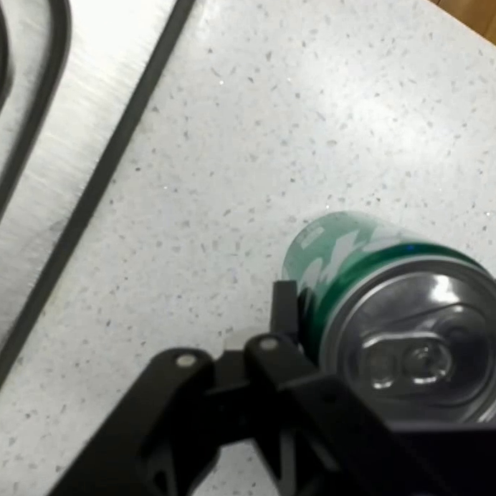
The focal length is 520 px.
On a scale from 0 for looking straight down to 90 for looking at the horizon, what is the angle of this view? 8 deg
